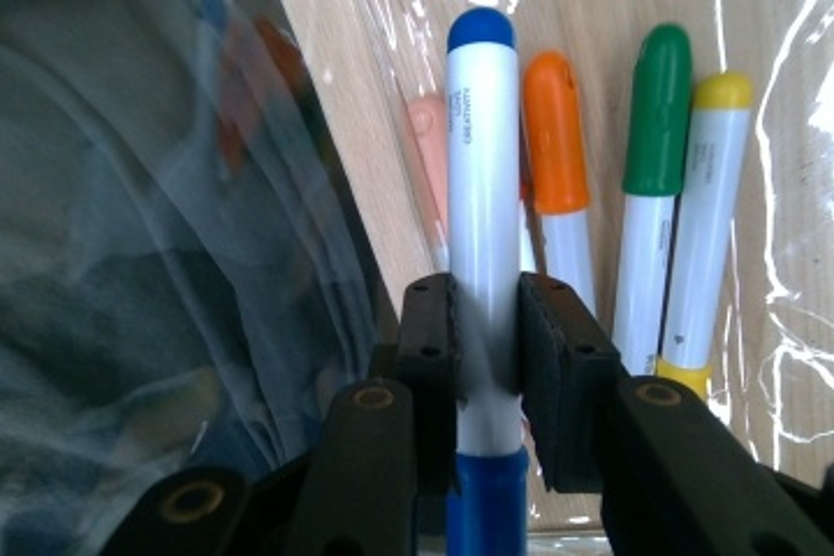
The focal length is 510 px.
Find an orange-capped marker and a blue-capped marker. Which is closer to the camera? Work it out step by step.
Orange-capped marker: pixel (552, 121), depth: about 14.7 cm
Blue-capped marker: pixel (487, 508), depth: about 10.1 cm
Compare the depths: 10.1 < 14.7
Answer: blue-capped marker
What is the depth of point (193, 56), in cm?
21.7
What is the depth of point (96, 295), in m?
0.191
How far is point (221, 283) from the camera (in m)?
0.217
